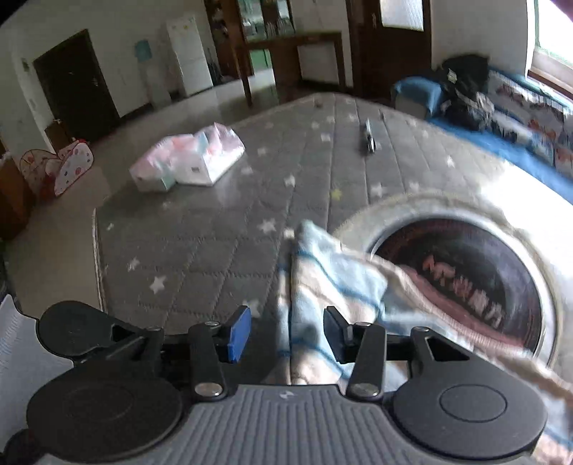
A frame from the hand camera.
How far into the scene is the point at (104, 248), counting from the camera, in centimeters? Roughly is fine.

36 centimeters

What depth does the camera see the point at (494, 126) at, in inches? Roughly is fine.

41 inches

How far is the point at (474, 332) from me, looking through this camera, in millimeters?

197 millimeters

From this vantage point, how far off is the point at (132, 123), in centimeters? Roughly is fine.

329 centimeters

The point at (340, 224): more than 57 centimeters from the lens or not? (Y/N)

N

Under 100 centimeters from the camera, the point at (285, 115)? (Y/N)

Y

